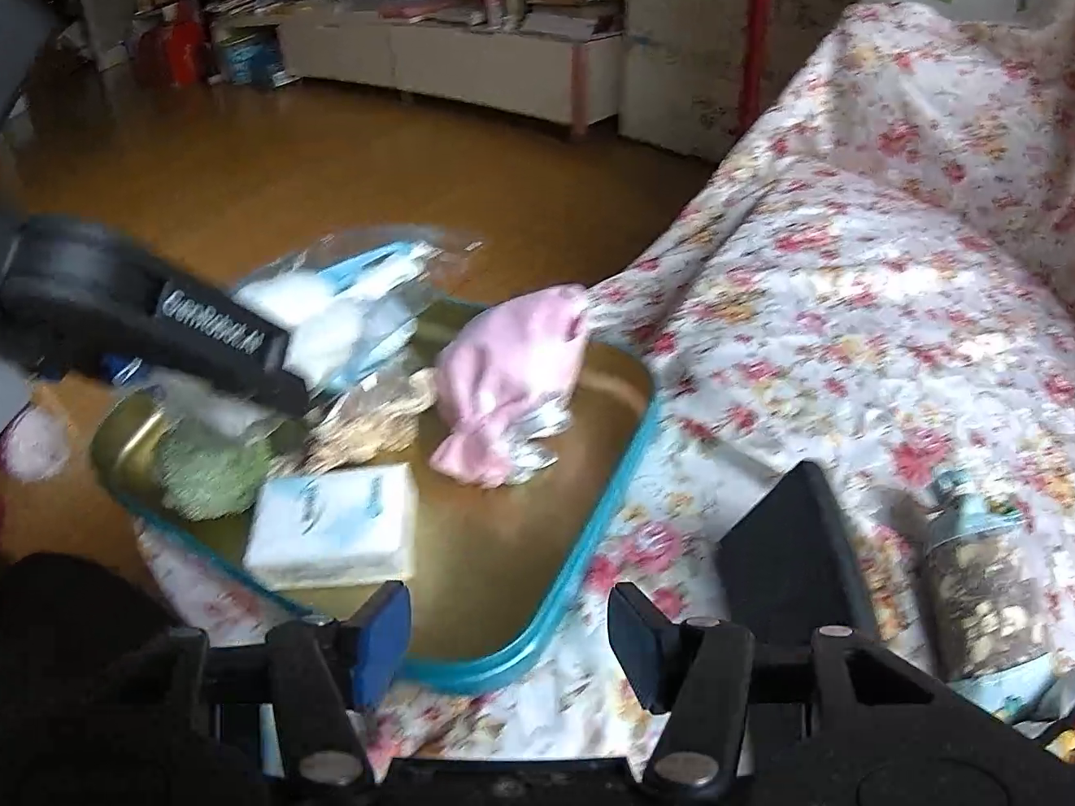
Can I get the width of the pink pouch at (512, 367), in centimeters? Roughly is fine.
7 cm
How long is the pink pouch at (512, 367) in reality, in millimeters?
98 mm
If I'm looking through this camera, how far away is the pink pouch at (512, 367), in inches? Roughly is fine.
11 in
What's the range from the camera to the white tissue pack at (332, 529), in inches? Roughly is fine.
10 in
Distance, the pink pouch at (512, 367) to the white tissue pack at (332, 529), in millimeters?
113 mm
